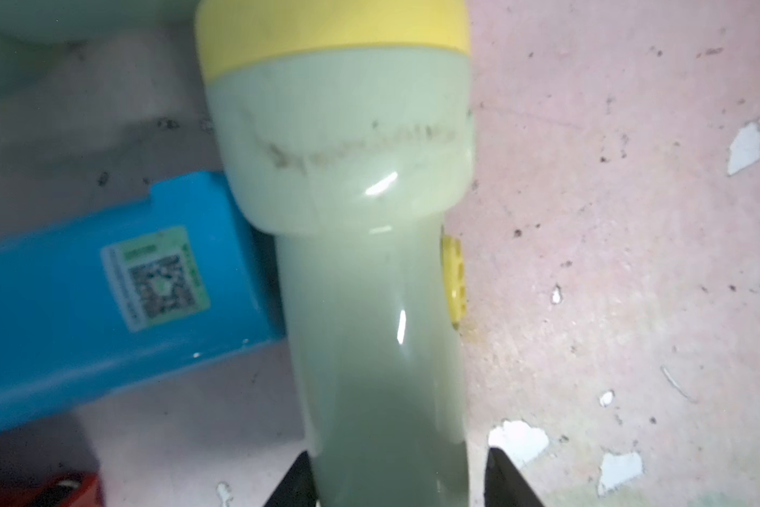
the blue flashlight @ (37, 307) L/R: Left
